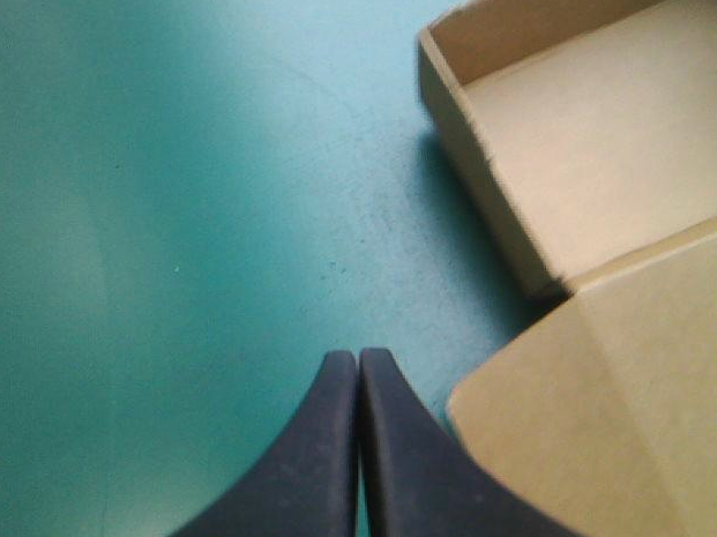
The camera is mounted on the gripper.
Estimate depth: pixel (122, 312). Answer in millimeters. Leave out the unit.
439
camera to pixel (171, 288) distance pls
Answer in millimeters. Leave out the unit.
442
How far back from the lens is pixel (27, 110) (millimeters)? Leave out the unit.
513
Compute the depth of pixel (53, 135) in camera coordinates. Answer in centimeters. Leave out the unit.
50.1
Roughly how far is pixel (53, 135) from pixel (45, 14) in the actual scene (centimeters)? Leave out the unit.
14.7
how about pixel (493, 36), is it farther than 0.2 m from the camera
yep
